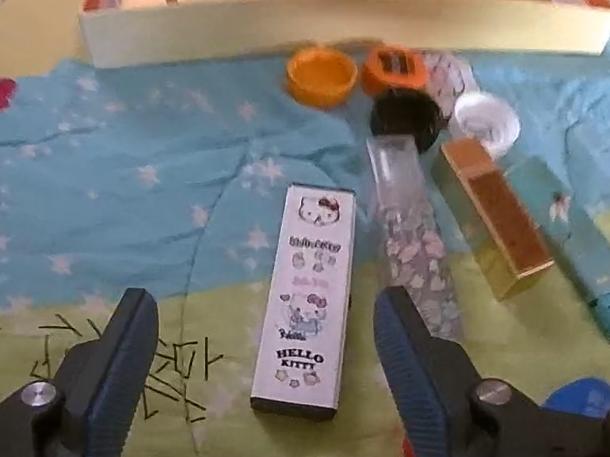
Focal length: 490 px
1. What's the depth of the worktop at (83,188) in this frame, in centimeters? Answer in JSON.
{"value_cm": 17.8}
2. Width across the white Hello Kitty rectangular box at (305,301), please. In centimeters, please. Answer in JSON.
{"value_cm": 2.5}
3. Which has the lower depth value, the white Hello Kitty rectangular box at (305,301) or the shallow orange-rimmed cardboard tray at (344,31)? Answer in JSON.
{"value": "white Hello Kitty rectangular box"}
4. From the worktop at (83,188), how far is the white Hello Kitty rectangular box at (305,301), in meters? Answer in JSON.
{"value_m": 0.095}
